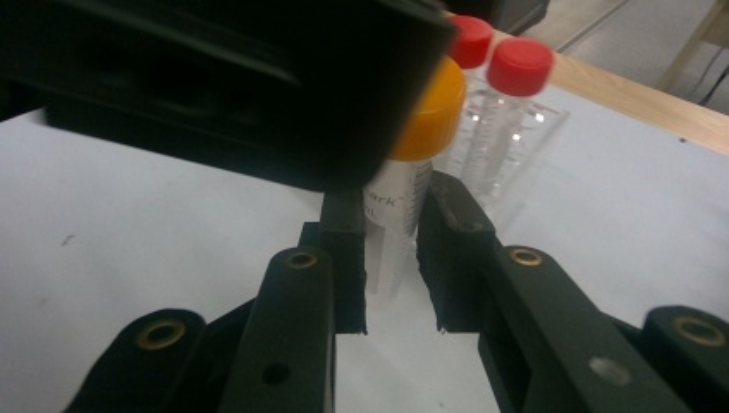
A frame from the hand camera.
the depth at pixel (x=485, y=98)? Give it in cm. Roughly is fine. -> 14 cm.
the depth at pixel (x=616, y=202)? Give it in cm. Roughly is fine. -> 25 cm.
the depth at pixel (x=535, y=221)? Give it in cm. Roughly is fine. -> 24 cm.
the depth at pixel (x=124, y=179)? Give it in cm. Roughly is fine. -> 26 cm.
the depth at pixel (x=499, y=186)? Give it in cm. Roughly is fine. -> 16 cm.
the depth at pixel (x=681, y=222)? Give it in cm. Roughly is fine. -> 24 cm.
